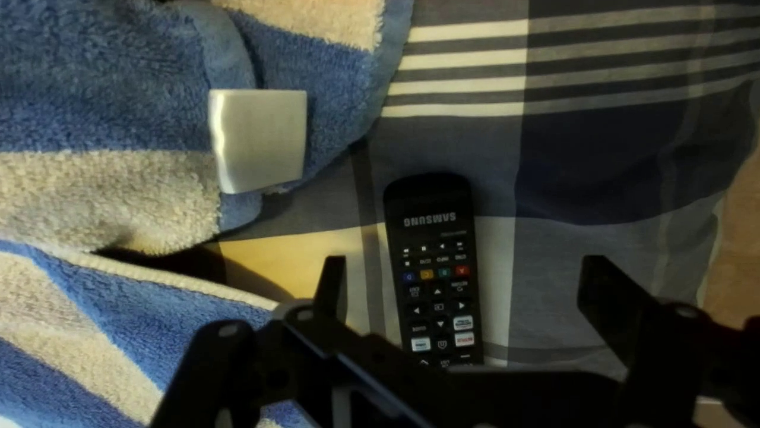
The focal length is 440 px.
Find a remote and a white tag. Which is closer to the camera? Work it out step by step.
Remote: pixel (437, 262), depth ≈ 21.4 cm
White tag: pixel (259, 140), depth ≈ 15.6 cm
Depths: 15.6 < 21.4
Closer: white tag
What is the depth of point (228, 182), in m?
0.157
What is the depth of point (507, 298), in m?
0.229
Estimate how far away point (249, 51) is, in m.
0.165
